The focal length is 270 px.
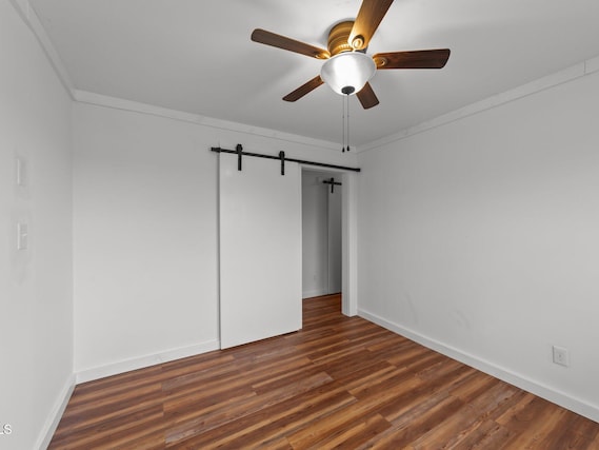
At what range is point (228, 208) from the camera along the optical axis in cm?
295

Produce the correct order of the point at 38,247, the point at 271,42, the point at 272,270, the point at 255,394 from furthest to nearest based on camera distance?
the point at 272,270
the point at 255,394
the point at 38,247
the point at 271,42

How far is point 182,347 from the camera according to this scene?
2.76 meters

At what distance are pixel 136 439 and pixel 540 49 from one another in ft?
11.4

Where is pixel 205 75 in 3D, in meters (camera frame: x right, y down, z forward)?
(-0.69, -1.11, 2.09)

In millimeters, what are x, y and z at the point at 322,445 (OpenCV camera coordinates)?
(141, 1294, 1611)

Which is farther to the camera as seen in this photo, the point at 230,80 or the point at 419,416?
the point at 230,80

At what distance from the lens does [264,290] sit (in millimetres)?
3155

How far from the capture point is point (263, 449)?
1.60 meters

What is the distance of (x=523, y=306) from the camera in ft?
6.90

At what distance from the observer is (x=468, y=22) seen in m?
1.46

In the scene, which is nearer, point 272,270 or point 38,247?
point 38,247

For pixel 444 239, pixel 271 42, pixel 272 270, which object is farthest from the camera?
pixel 272 270

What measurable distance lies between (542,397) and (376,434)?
138 centimetres

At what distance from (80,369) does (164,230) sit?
4.23ft

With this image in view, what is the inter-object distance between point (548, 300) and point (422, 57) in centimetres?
198

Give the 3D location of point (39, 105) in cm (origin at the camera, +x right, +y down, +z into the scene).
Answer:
(-147, -68, 164)

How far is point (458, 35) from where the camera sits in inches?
61.5

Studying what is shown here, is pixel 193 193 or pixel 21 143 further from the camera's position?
pixel 193 193

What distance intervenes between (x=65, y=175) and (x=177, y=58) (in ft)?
3.99

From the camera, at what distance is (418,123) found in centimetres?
292

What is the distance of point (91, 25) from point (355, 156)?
3.00 m

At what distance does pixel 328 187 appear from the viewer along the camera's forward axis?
5.08m
